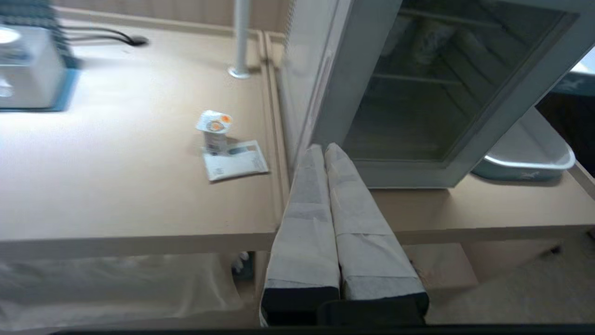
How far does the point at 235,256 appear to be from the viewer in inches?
34.59

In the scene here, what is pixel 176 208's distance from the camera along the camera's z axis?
1.760ft

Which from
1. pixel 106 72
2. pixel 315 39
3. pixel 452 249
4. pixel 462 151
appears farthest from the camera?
pixel 452 249

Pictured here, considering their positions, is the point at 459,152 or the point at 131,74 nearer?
the point at 459,152

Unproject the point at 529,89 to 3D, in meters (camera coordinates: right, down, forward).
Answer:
(0.366, -0.128, 0.472)

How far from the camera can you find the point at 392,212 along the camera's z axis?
624mm

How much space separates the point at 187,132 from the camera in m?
0.655

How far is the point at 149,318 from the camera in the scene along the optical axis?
0.860 metres

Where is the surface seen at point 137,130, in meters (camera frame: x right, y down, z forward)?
(-0.338, -0.086, 0.633)

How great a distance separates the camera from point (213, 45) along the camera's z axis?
2.929 ft

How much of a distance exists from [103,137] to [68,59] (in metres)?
0.237

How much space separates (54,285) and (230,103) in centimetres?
67.5

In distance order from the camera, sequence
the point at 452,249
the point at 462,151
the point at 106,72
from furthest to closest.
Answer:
the point at 452,249 → the point at 106,72 → the point at 462,151

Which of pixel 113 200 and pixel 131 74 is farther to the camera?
pixel 131 74

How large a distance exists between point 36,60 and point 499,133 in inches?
34.18

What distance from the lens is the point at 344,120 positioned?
472 millimetres

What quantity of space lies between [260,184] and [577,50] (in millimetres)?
537

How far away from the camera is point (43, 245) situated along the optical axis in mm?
479

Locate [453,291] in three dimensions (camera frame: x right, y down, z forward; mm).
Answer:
(580, 446, 1111)

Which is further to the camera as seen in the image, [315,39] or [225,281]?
[225,281]

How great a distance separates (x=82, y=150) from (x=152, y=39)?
1.431 feet

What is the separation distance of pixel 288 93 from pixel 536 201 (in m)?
0.653

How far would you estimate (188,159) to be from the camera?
60.8cm
